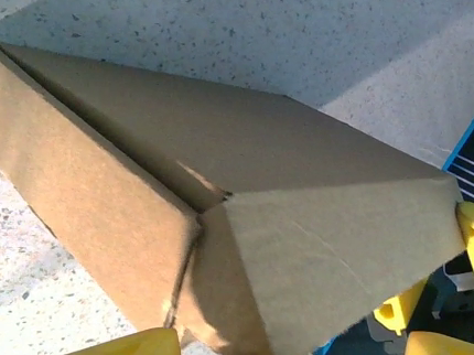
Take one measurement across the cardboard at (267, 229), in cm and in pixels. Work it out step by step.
Actual size ≈ 17.9 cm
Edges: (4, 171), (436, 267)
Apparent size = √((436 - 4)² + (267 - 171)²) = 443 px
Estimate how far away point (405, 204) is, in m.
0.178
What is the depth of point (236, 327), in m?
0.099
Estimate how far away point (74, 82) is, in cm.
15.6
